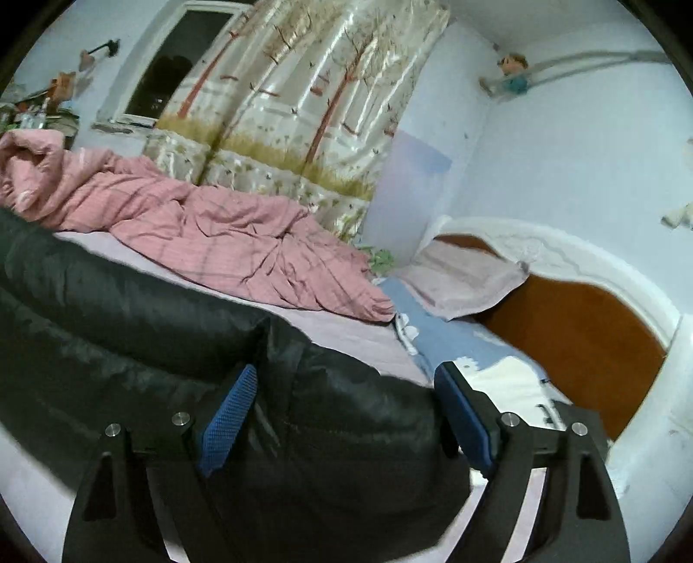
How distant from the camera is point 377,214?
1.42 m

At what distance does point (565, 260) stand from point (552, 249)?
0.08 m

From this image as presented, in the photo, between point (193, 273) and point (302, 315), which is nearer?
point (193, 273)

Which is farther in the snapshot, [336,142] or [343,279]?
[336,142]

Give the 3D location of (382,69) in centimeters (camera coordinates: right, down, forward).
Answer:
(20.6, -122.5, 107.5)

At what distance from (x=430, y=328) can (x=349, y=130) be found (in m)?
1.02

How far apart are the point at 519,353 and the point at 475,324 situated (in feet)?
0.68

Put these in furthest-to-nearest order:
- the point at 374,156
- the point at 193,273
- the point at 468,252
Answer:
the point at 374,156 → the point at 468,252 → the point at 193,273

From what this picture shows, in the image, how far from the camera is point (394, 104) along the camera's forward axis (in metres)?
1.15

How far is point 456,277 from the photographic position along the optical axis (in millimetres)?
928

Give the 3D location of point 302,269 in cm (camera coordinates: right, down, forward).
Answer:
(-10.5, -5.5, 64.9)

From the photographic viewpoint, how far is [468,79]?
46.72 inches

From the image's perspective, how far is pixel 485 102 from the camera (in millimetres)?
1267

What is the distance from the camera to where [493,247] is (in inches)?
39.52

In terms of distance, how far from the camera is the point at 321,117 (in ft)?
3.57

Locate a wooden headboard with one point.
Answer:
[576, 333]

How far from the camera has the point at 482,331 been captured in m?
0.77

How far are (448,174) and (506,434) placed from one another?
5.430ft
